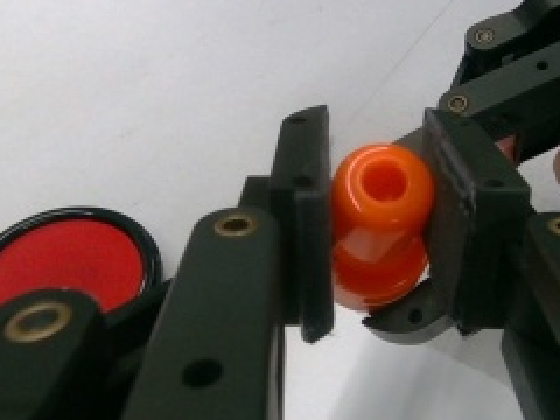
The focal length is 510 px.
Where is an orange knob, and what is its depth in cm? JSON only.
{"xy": [383, 183], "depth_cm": 10.3}
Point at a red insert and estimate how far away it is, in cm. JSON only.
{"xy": [78, 253], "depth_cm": 19.1}
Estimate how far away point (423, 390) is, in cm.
18.8
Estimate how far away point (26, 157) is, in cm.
23.1
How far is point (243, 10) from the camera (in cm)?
33.2
